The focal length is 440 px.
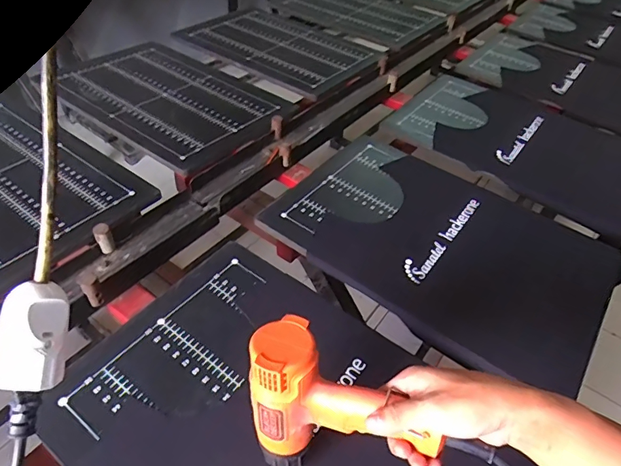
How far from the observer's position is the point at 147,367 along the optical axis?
2.018 feet

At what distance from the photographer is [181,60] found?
131.5cm

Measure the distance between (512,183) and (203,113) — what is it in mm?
777

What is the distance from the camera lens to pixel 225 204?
860mm

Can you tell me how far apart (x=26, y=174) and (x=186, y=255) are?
3.153ft

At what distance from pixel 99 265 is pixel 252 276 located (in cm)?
26.0

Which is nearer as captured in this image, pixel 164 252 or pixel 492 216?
pixel 164 252

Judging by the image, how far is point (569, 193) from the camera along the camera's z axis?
1067 millimetres

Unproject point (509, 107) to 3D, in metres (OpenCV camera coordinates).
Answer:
(0.571, -0.360, 1.267)

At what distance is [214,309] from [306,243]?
8.48 inches

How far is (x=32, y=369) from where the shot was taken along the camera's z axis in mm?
277

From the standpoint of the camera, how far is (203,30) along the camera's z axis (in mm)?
1527

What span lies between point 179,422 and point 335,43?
53.98 inches

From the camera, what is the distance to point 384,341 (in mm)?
674

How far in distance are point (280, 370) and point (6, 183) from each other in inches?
31.78

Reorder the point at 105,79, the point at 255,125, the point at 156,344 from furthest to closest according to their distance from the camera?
the point at 105,79 → the point at 255,125 → the point at 156,344

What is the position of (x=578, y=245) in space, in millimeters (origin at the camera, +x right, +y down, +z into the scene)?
(539, 25, 888)

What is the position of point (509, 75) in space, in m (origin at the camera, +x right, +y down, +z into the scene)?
(0.679, -0.536, 1.503)

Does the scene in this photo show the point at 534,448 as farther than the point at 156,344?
No

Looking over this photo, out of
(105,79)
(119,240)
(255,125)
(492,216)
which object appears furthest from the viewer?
(105,79)

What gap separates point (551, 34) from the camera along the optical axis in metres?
1.785

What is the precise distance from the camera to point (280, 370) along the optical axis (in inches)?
15.13

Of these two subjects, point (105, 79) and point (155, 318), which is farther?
point (105, 79)
